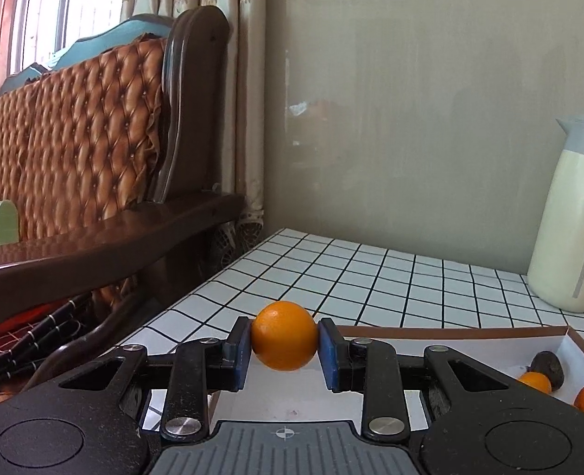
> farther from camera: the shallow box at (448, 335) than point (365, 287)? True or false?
false
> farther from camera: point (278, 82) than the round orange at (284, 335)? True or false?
true
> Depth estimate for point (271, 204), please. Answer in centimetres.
roughly 67.3 centimetres
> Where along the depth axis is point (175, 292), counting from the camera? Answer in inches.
roughly 20.1 inches
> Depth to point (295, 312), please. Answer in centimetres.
roughly 14.6 centimetres
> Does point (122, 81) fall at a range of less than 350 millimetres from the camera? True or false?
false
